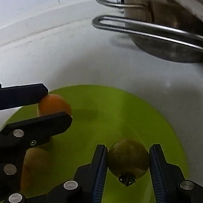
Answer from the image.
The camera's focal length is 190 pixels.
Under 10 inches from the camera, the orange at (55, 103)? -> Yes.
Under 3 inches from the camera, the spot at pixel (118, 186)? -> No.
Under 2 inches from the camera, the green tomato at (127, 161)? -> No.
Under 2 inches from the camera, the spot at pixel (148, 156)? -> No.
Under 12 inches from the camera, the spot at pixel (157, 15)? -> Yes.
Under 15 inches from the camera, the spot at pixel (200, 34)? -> Yes.
